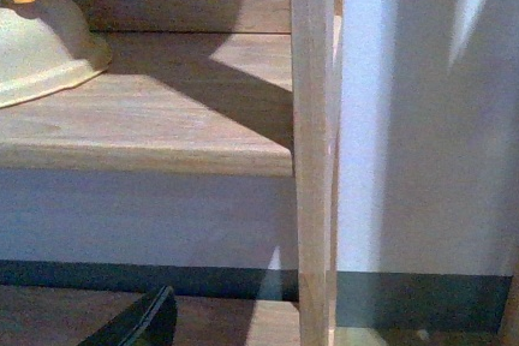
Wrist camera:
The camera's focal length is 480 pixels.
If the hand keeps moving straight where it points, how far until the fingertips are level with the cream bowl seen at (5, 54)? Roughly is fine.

approximately 24cm

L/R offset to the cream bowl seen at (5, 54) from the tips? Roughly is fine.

21cm left

